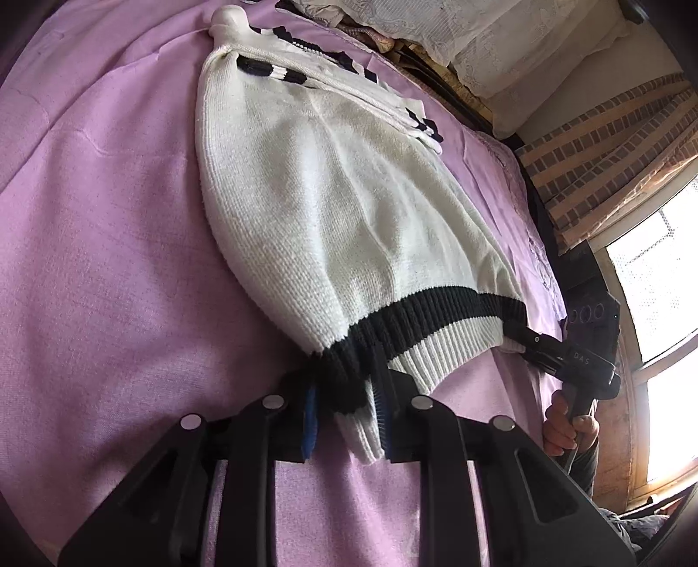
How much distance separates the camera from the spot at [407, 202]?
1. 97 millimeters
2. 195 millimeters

2.

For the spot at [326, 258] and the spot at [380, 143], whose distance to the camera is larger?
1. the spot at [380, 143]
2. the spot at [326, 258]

1.

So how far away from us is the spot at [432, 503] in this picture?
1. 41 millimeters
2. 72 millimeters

1.

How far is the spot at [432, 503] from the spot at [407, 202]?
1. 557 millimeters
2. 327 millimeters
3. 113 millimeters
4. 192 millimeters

4.

